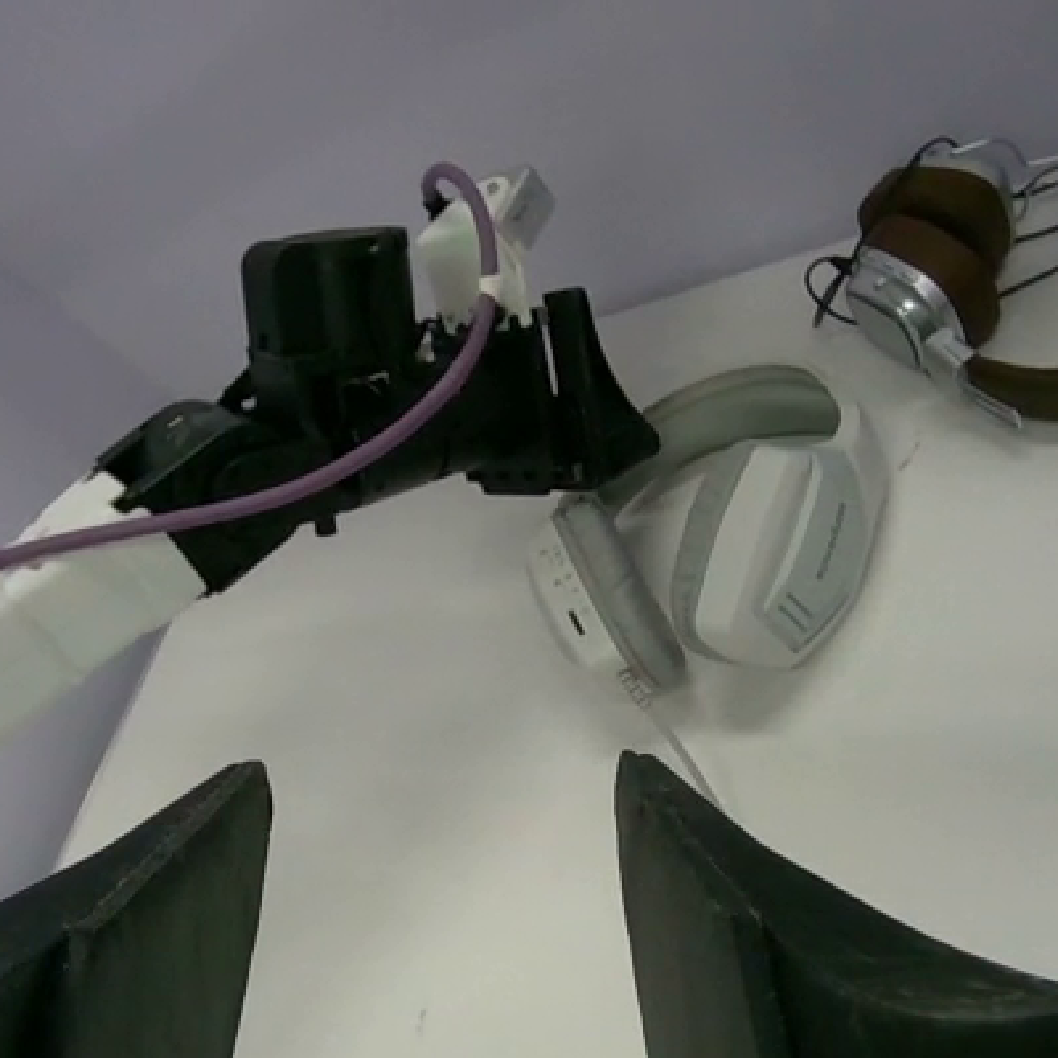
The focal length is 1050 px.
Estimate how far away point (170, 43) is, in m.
0.68
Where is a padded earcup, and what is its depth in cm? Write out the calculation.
Position in the image: (911, 239)
Endpoints: (887, 218), (997, 320)
Apparent span = sqrt((997 - 887)^2 + (320 - 218)^2) = 150 px
True span: about 7.5 cm
Distance from the camera = focal length * true span / apparent span = 1050 * 7.5 / 150 = 52.5 cm
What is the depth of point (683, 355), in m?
0.69
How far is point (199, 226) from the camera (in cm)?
82.2
